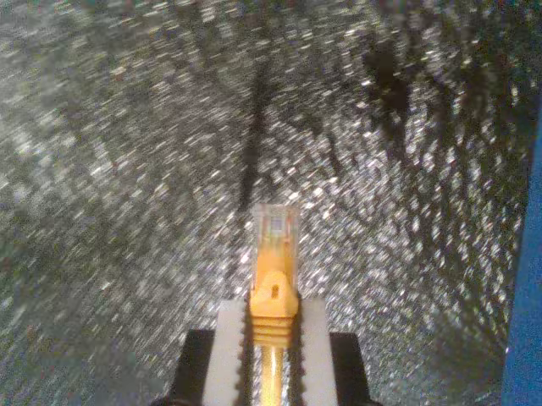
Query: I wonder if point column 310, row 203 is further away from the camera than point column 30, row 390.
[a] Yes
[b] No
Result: [b]
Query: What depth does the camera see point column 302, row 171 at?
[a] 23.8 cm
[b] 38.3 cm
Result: [a]
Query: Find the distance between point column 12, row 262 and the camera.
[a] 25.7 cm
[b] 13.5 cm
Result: [a]
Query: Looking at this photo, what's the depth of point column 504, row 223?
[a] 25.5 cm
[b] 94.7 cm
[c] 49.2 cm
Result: [a]
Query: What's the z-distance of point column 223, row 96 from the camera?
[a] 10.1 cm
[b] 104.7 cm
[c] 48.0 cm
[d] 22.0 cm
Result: [d]
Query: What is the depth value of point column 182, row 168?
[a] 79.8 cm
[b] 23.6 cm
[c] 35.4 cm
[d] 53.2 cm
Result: [b]
